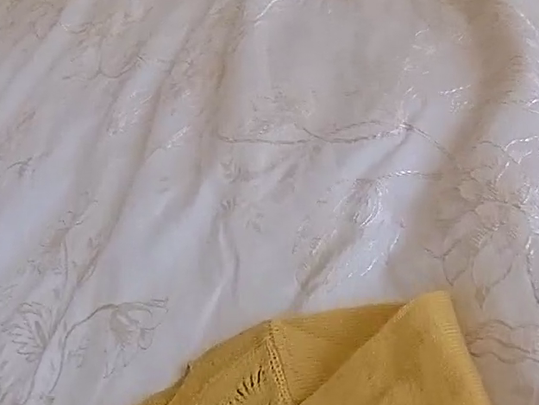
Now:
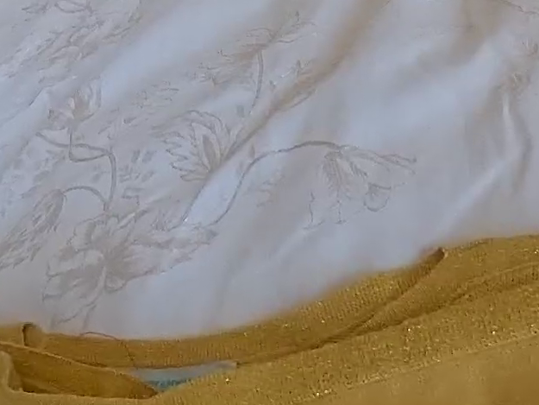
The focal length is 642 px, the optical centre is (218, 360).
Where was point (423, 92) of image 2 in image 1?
[169, 239]
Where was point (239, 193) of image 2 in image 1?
[62, 362]
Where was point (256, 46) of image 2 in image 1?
[62, 231]
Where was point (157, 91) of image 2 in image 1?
[1, 291]
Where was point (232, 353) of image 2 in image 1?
out of view
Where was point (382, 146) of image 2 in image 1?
[146, 295]
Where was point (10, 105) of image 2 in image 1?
out of view
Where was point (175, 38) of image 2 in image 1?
[7, 239]
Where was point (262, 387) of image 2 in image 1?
out of view
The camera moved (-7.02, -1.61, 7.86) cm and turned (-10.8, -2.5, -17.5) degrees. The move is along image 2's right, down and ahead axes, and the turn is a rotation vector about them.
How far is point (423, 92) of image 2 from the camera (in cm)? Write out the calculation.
Match in image 1: (169, 239)
Lens distortion: too large to triangulate
Depth ≈ 24.9 cm
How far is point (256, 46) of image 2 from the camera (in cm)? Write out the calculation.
Match in image 1: (62, 231)
Lens distortion: too large to triangulate
Depth ≈ 34.1 cm
